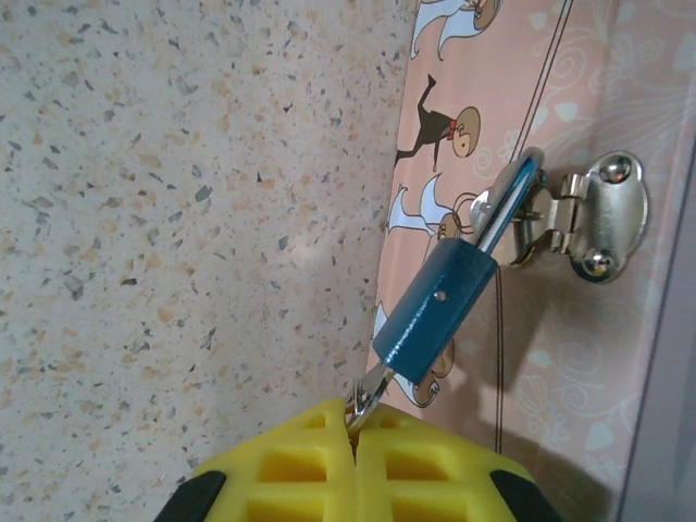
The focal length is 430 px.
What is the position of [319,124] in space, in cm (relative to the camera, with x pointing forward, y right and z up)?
(12.6, -0.9, 4.2)

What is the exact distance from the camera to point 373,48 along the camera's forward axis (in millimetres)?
131

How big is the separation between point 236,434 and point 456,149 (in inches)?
4.14

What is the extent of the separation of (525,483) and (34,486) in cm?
11.5

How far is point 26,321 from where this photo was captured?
0.099 metres

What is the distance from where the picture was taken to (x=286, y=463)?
0.240 feet

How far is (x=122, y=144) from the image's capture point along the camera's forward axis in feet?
0.337

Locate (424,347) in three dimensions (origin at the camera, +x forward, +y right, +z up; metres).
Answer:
(0.070, 0.012, -0.013)

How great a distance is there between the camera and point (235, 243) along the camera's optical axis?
11.9 cm

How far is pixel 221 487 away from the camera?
0.060 metres

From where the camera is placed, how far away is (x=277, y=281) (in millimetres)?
127

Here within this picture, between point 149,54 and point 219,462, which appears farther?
point 149,54

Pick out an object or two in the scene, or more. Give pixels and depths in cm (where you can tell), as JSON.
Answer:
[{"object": "silver hasp", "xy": [587, 224]}, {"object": "key", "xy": [368, 401], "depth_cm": 7.8}, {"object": "padlock", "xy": [435, 309], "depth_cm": 7.2}, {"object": "speckled table", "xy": [164, 218], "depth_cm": 11.0}, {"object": "pink box", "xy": [468, 66], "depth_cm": 11.5}]

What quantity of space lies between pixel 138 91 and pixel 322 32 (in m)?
0.054

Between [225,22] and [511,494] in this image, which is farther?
[225,22]

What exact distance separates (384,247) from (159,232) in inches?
2.68

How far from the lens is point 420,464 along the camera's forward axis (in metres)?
0.073

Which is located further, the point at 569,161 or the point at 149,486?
the point at 149,486
